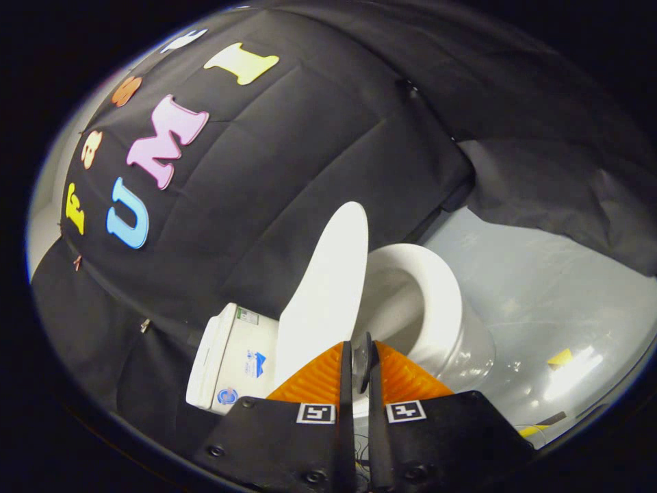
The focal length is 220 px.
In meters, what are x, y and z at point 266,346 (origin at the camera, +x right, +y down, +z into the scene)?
(-0.185, 0.321, 0.546)

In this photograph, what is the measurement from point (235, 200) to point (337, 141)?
0.452 m

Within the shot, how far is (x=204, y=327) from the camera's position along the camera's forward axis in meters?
1.137

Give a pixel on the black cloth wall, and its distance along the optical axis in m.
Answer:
(296, 171), 0.747 m

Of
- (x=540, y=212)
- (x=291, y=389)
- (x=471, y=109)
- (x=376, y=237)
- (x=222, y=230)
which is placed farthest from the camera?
(x=376, y=237)

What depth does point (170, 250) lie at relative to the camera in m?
0.844

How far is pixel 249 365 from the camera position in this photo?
0.464 meters

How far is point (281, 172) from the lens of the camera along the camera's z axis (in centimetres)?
74.0

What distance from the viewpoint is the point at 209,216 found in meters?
0.796

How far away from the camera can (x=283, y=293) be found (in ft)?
3.546

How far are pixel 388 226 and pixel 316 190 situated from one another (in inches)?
14.32

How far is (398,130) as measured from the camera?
685mm

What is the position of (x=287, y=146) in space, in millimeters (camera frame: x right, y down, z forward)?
(-153, -396, 688)

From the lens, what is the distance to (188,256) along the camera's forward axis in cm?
87.9

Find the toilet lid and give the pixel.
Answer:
(327, 288)

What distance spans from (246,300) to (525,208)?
4.527 ft

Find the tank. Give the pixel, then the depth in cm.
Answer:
[235, 360], 45.4 cm

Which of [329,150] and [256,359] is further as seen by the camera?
[329,150]

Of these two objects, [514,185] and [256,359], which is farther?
[514,185]

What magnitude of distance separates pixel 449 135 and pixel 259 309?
4.376 ft
